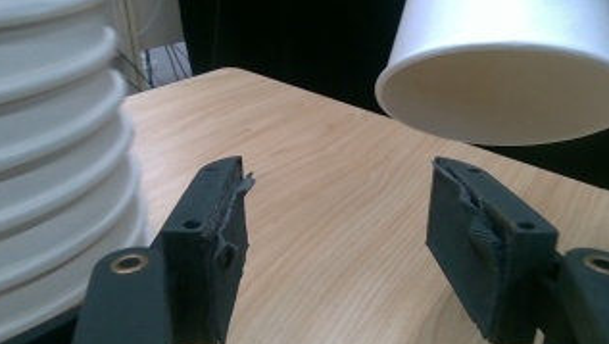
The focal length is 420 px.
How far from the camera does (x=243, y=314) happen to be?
0.255 m

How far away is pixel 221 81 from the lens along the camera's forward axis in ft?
1.928

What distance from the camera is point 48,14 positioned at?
0.088 m

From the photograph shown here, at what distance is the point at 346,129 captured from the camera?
1.553 feet

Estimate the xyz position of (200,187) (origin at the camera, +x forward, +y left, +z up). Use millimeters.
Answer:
(91, 23, -3)

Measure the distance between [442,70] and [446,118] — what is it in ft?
0.095

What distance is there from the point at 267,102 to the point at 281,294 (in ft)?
1.029

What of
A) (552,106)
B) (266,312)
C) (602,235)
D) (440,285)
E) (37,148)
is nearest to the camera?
(37,148)

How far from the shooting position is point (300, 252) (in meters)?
0.302

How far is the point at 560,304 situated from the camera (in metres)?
0.067

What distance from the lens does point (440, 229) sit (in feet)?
0.345

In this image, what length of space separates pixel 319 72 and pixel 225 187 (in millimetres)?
1392

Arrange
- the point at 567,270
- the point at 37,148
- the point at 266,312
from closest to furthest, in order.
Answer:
the point at 567,270
the point at 37,148
the point at 266,312

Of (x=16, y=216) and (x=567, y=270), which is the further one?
(x=16, y=216)

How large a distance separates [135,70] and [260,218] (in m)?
1.489

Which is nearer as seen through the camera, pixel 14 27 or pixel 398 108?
pixel 14 27

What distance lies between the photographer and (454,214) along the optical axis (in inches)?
3.71

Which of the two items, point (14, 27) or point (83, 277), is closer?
point (14, 27)

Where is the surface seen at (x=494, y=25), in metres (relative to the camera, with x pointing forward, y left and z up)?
(0.129, -0.059, 0.045)

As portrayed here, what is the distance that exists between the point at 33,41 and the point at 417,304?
249 millimetres

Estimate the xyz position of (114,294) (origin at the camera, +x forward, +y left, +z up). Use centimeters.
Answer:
(6.0, 2.8, -1.8)

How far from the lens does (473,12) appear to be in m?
0.135

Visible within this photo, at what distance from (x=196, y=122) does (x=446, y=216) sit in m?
0.417
